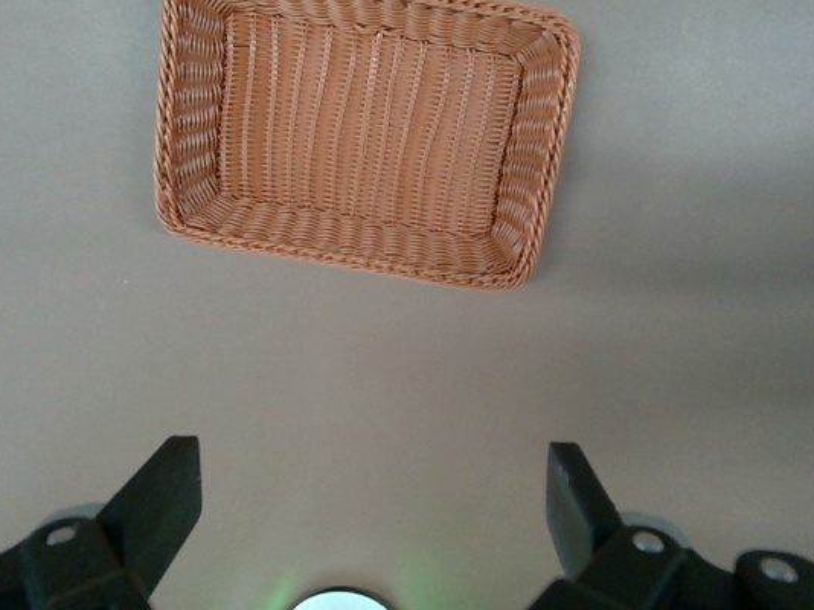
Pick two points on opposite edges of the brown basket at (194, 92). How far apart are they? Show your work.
Actual size ≈ 34.5 cm
Edge pixels: (158, 87), (561, 155)
Apparent size = √((561 - 158)² + (155 - 87)²) = 409 px
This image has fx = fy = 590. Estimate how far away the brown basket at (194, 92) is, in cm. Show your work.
Depth = focal length × actual size / apparent size = 590 × 34.5 / 409 = 49.8 cm
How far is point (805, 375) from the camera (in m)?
0.632
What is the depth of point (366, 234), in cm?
56.6
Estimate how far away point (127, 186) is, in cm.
57.9
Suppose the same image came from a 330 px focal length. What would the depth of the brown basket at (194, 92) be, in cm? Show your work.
Depth = focal length × actual size / apparent size = 330 × 34.5 / 409 = 27.8 cm
